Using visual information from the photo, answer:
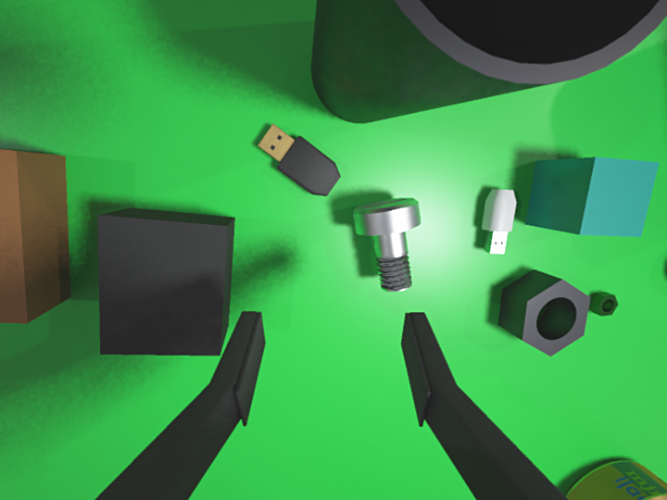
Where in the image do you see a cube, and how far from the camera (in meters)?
(591, 195), 0.153 meters

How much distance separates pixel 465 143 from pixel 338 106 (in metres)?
0.075

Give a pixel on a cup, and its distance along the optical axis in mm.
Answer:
(443,69), 59 mm

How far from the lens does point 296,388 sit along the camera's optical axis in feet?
0.608

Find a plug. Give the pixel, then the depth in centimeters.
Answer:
(301, 161), 15.4 centimeters

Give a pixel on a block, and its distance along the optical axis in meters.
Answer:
(164, 282), 0.132 meters

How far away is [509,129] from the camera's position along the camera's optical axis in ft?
0.578

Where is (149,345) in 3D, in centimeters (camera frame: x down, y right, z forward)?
(3.8, -7.3, 13.6)

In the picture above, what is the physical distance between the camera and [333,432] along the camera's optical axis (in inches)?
7.69

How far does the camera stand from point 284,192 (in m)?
0.163

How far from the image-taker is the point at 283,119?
0.156m

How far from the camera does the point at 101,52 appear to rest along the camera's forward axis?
13.8cm

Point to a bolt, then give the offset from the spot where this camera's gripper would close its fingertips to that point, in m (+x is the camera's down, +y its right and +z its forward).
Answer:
(392, 243), offset (-0.028, 0.027, 0.041)

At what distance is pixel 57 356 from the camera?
16.0 centimetres

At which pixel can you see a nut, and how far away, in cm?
[555, 318], 19.6 cm

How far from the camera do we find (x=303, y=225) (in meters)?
0.167

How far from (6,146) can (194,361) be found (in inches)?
4.79

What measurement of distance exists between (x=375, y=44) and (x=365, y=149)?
0.100m

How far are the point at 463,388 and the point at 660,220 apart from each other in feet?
0.513

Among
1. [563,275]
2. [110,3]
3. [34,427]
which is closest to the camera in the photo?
[110,3]

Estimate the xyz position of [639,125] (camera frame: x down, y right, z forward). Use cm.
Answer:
(-7.0, 17.1, 19.0)

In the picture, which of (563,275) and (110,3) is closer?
(110,3)

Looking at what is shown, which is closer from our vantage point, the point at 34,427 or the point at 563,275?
the point at 34,427
